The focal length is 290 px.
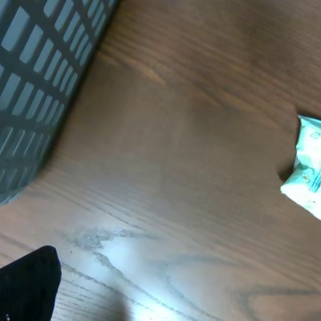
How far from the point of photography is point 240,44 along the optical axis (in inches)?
14.42

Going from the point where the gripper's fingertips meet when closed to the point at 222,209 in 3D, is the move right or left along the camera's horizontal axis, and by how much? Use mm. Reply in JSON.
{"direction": "right", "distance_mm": 69}

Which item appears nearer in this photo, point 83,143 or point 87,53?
point 87,53

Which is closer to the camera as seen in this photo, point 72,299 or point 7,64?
point 7,64

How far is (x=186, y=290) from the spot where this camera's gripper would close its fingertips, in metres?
0.299

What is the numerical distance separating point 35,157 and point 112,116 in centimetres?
9.9

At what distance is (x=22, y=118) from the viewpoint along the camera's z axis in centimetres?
25.6

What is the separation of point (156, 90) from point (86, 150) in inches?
4.50

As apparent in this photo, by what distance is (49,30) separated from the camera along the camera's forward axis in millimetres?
233

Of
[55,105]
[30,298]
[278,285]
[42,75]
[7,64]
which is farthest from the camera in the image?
[278,285]

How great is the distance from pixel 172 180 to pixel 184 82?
0.411ft

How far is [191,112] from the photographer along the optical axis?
366 millimetres

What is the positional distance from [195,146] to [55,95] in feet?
0.552

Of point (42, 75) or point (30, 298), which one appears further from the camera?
point (42, 75)

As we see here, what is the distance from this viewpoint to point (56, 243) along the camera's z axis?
1.208ft

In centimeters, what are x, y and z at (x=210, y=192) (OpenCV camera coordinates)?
(6.3, 4.1, 36.4)

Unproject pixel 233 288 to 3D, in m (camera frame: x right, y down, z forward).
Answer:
(0.094, 0.164, 0.361)

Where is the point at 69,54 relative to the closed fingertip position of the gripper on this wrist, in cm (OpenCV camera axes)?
(-9.8, -13.7, 19.9)

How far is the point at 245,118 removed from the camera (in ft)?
1.195

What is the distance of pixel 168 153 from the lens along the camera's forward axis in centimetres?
36.6

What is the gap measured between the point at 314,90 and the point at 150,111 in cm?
21.9

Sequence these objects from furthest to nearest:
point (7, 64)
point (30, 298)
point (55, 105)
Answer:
point (55, 105), point (7, 64), point (30, 298)

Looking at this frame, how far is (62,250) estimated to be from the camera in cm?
36.8

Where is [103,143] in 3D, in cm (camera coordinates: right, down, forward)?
(-6.9, -2.2, 36.9)

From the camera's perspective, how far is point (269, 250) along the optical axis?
1.183 ft

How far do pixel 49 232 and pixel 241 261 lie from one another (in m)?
0.241

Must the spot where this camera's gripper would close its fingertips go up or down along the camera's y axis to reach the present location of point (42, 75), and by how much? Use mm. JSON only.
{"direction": "up", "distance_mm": 106}
